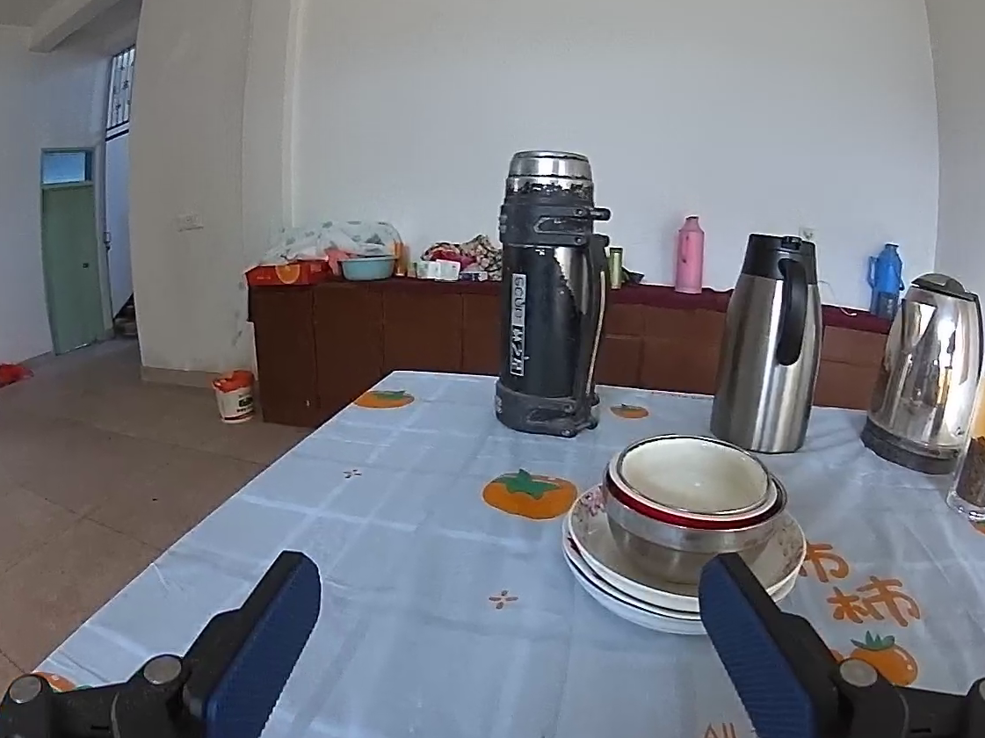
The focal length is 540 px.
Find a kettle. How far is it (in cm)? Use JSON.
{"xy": [928, 372], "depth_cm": 53.7}
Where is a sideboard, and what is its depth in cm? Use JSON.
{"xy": [414, 333], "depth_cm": 247.8}
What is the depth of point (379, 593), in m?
0.361
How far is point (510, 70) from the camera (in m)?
2.352
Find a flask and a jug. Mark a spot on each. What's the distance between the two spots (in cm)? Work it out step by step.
Flask: pixel (552, 298), depth ≈ 59.8 cm
Jug: pixel (770, 346), depth ≈ 57.3 cm
Offset in the image plane ≈ 26.0 cm
Depth offset = 59.8 − 57.3 = 2.5 cm
Total distance = √(offset in the image plane² + depth offset²) = √(26.0² + 2.5²) = 26.1 cm
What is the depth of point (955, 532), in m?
0.405
